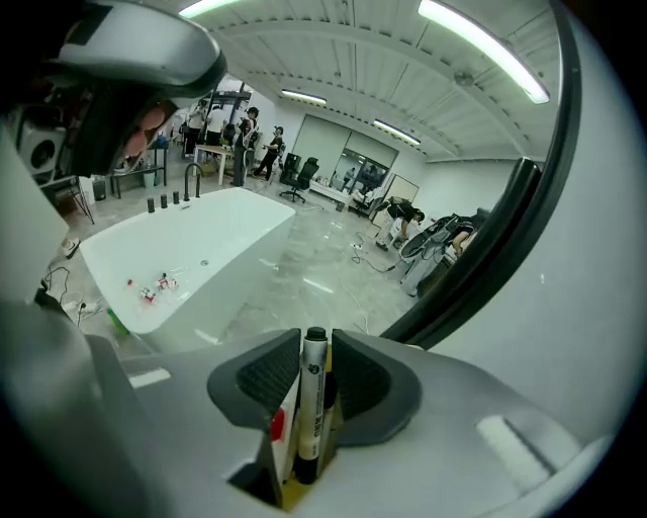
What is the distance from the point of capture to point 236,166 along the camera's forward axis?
9.541 feet

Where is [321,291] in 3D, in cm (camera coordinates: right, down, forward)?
(0.1, 37.2, 160.9)

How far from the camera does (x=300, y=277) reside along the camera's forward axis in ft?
5.439

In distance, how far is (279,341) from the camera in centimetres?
8.5

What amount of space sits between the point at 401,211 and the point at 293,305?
270.1cm

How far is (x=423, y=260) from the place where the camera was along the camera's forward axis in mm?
1967

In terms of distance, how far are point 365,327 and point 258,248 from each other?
1.233 meters

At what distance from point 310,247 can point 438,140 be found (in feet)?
12.439

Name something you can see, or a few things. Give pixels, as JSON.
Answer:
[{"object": "red-tipped pen", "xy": [275, 426]}, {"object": "black marker", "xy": [313, 396]}]

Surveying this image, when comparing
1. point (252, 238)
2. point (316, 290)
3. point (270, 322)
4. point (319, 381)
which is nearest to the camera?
point (319, 381)

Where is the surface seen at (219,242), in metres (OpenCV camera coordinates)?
(-0.577, -0.084, 0.768)

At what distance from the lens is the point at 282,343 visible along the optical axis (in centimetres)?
8.4

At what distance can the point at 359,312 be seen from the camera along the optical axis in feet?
5.127

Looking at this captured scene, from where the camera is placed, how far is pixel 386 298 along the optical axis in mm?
1920

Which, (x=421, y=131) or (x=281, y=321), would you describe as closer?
(x=281, y=321)

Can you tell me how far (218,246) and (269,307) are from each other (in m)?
0.699

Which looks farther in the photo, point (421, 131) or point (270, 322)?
point (421, 131)

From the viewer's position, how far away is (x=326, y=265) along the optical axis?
201.8 centimetres
